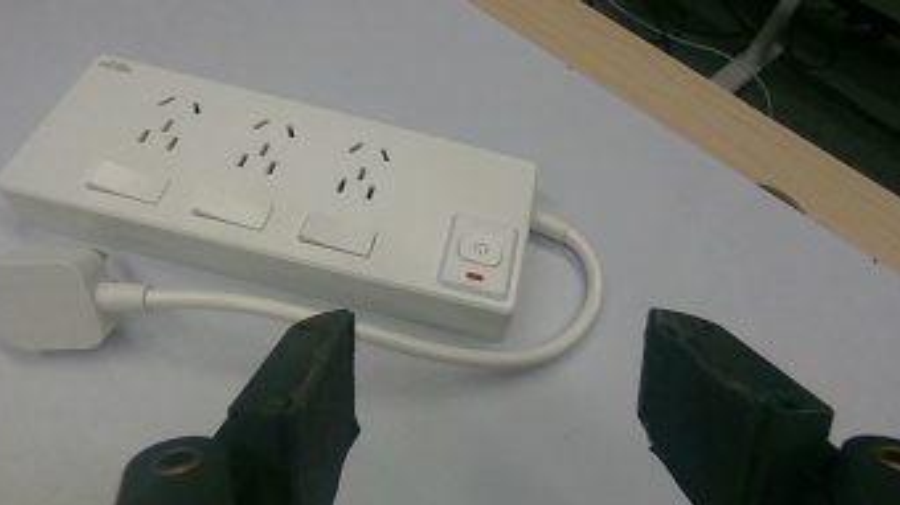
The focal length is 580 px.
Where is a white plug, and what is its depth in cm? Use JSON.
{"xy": [38, 302], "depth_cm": 20.3}
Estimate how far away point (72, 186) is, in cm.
23.2
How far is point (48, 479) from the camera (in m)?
0.20
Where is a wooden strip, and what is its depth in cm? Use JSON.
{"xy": [761, 152], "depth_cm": 37.2}
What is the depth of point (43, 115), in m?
0.28
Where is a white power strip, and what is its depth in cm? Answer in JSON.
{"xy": [271, 199], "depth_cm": 24.2}
